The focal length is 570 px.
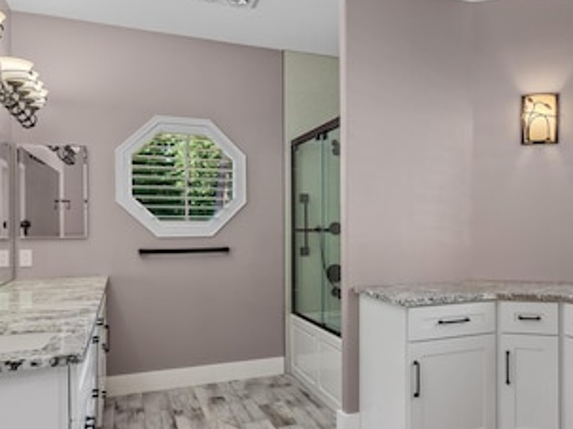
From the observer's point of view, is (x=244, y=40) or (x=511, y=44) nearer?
(x=511, y=44)

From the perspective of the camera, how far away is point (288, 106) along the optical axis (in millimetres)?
4813

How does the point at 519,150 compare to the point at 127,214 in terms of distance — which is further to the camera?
the point at 127,214

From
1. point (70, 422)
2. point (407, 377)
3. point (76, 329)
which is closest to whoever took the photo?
point (70, 422)

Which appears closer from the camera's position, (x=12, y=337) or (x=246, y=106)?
(x=12, y=337)

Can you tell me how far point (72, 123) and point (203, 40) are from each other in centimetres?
112

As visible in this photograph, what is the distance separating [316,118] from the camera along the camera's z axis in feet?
16.0

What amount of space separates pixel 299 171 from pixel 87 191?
1.48 metres

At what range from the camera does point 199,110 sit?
4.63m

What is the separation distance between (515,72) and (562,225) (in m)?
1.00

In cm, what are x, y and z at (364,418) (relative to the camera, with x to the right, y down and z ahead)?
(45, 117, 320)

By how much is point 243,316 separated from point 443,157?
2.13 m

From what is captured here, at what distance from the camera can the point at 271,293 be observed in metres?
4.73

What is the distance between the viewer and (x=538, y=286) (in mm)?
3028

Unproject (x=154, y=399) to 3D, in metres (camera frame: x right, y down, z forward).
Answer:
(-0.89, 1.31, 4.26)

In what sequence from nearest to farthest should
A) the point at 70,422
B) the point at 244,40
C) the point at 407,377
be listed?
the point at 70,422 → the point at 407,377 → the point at 244,40

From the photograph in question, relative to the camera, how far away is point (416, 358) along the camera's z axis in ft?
8.93

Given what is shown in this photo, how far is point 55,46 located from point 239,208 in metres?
1.62

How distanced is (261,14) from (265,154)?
1.11 meters

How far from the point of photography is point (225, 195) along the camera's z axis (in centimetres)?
465

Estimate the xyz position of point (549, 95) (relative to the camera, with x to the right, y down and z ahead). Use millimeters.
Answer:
(1585, -729, 3237)

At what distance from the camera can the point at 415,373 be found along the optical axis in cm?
272

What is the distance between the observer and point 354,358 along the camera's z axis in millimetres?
3303
